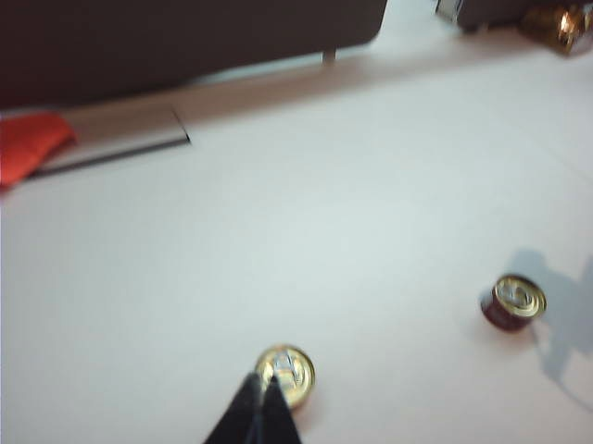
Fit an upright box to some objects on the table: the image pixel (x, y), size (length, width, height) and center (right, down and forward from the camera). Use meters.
1. small gold tin can: [514, 301]; [0.051, 0.051, 0.042]; [0.233, 0.092, 0.457] m

